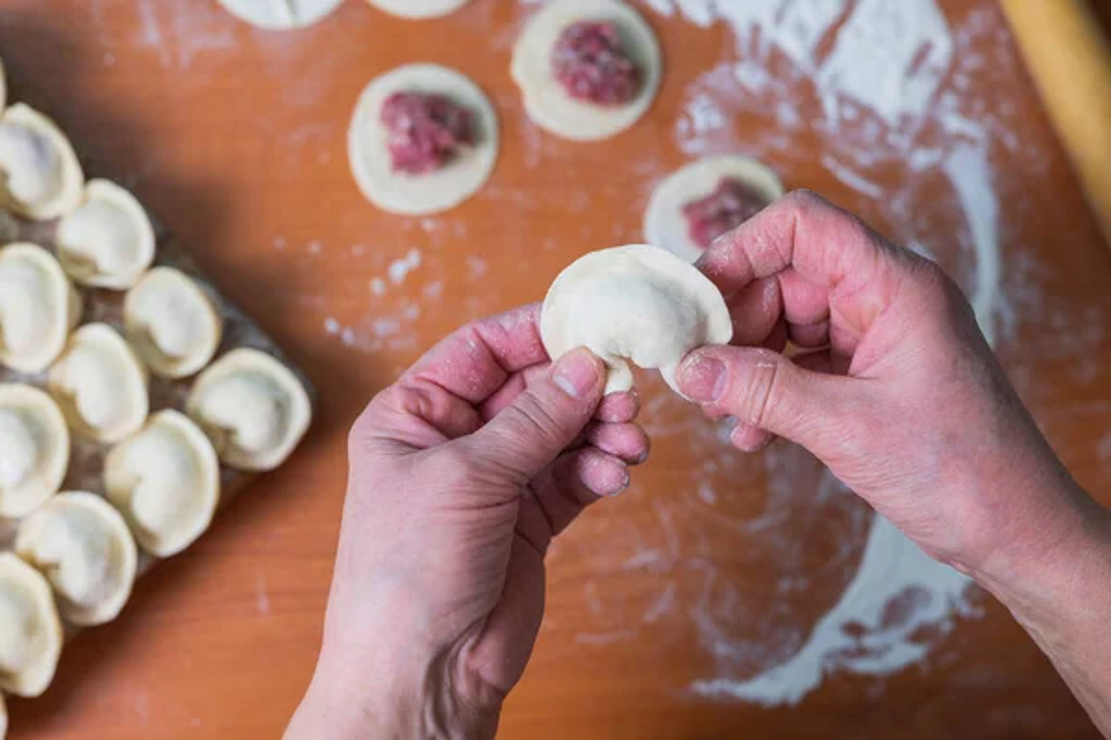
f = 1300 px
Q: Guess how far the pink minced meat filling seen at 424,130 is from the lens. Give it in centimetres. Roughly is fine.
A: 52 cm
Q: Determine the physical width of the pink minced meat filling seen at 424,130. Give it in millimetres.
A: 35 mm
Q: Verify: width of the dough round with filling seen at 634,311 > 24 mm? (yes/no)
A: yes
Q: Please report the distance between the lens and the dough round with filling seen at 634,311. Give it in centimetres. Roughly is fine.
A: 38 cm
